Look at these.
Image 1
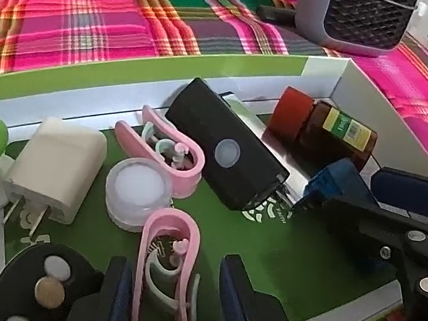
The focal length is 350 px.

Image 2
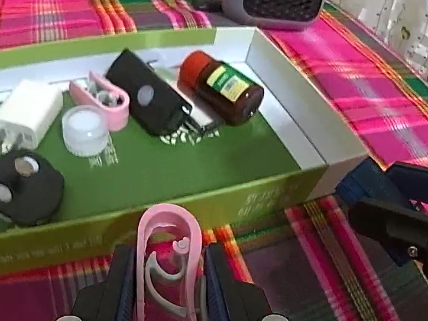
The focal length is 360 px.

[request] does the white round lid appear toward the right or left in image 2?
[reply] left
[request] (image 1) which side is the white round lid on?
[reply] left
